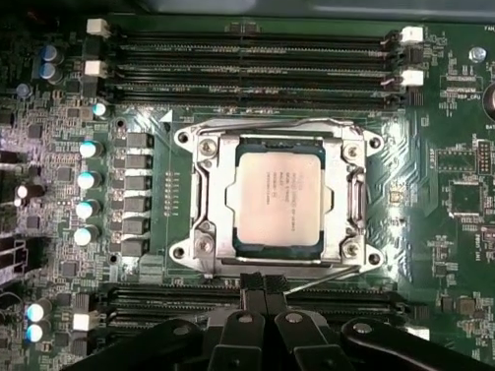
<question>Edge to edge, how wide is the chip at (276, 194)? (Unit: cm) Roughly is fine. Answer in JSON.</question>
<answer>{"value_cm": 4}</answer>
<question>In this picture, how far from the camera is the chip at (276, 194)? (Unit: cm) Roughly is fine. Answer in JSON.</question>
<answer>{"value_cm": 18}</answer>
